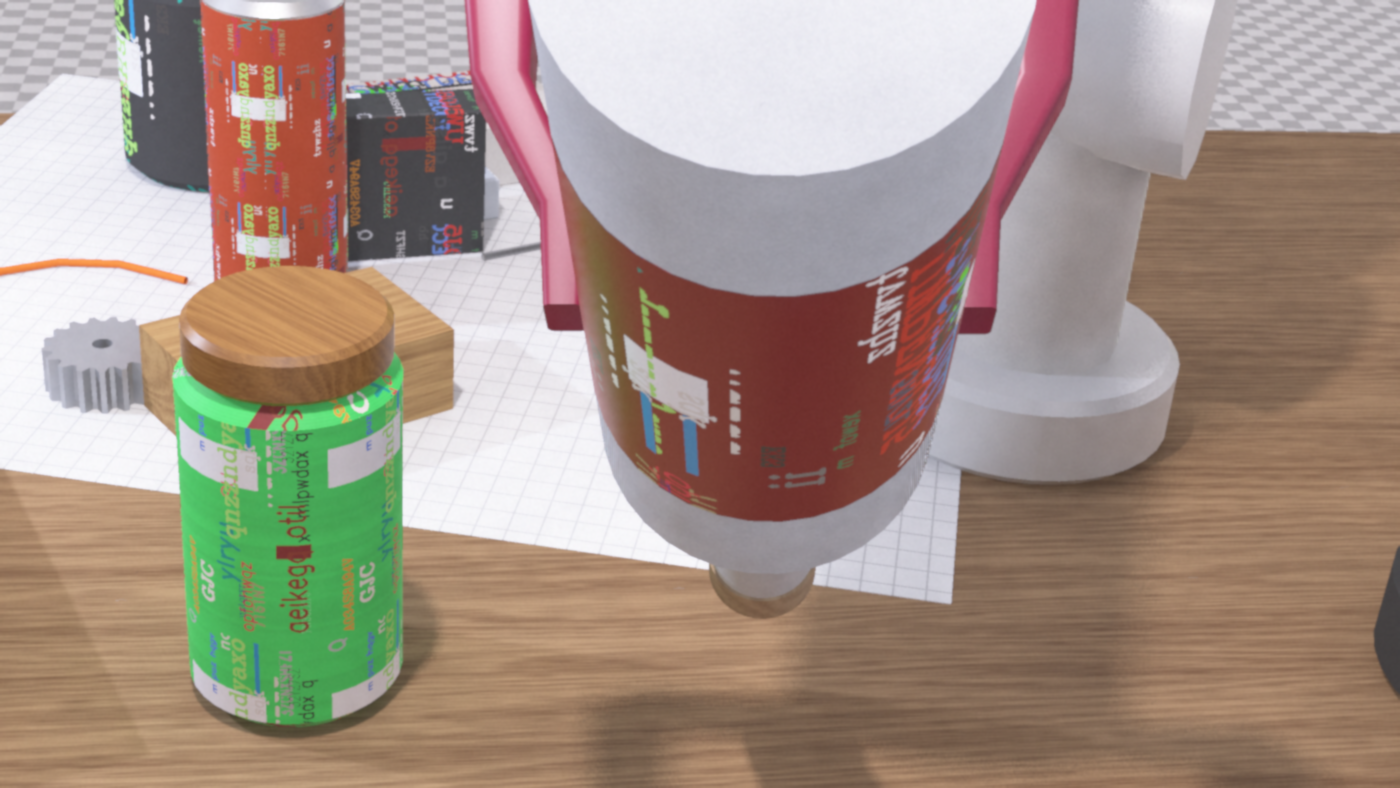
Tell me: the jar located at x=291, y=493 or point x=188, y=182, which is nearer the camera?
jar located at x=291, y=493

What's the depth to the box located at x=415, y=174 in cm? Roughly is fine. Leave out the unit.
87

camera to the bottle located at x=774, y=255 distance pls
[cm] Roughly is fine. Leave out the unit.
32

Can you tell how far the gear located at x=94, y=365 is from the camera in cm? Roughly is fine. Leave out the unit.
76

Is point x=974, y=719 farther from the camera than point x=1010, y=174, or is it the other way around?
point x=974, y=719

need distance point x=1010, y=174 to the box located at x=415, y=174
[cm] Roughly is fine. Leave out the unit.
46

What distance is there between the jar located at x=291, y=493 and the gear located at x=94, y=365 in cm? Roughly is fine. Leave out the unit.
22

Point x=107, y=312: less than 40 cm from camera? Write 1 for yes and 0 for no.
0

